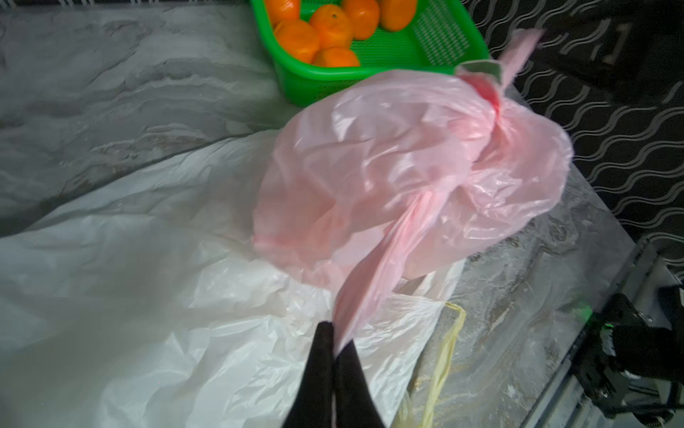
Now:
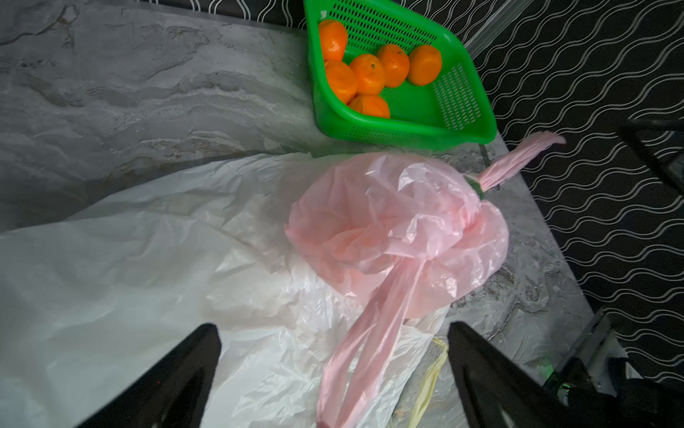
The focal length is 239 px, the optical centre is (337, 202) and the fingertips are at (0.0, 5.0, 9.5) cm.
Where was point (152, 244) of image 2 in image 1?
[105, 248]
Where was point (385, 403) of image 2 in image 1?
[393, 383]
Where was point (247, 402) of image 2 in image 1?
[237, 400]
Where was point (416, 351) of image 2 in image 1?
[427, 322]
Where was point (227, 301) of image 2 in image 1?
[203, 298]
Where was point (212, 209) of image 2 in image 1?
[175, 204]
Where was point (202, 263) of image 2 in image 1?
[169, 262]
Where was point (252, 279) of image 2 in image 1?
[230, 271]
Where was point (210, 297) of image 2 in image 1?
[181, 295]
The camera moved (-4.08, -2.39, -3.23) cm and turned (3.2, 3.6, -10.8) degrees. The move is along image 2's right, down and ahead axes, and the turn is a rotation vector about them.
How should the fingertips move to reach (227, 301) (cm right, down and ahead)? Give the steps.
Same point in image 1: (203, 298)
Lens distortion: small
Without the rotation = (203, 298) rotated by (-3.2, -3.6, 10.8) degrees = (161, 288)
Parallax in x = 161 − 227 = -66 px
Pixels from centre = 161 − 337 = -176 px
Depth = (focal length × move right − pixels from centre × move ahead) / parallax = (239 × (-4.08) − (-176) × (-3.23)) / (-66) = (-975.12 − 568.48) / (-66) = -1543.6 / (-66) = 23.4 cm
Right of the camera ≈ -10.7 cm
Down from the camera ≈ 9.1 cm
Offset = (right, down, depth) − fingertips = (-10.7, 9.1, 23.4) − (0.0, 5.0, 9.5) = (-10.7, 4.1, 13.9) cm
If I closed now, would that point be between the fingertips? no
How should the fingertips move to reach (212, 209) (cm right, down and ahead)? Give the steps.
Same point in image 1: (175, 204)
Lens distortion: small
Without the rotation = (175, 204) rotated by (-3.2, -3.6, 10.8) degrees = (154, 184)
Parallax in x = 154 − 212 = -58 px
Pixels from centre = 154 − 337 = -183 px
Depth = (focal length × move right − pixels from centre × move ahead) / parallax = (239 × (-4.08) − (-183) × (-3.23)) / (-58) = (-975.12 − 591.09) / (-58) = -1566.21 / (-58) = 27.0 cm
Right of the camera = (x − centre x) × depth / focal length = (212 − 337) × 27.0 / 239 = -14.1 cm
Down from the camera = (y − centre y) × depth / focal length = (209 − 202) × 27.0 / 239 = 0.8 cm
Offset = (right, down, depth) − fingertips = (-14.1, 0.8, 27.0) − (0.0, 5.0, 9.5) = (-14.1, -4.2, 17.5) cm
If I closed now, would that point be between the fingertips? no
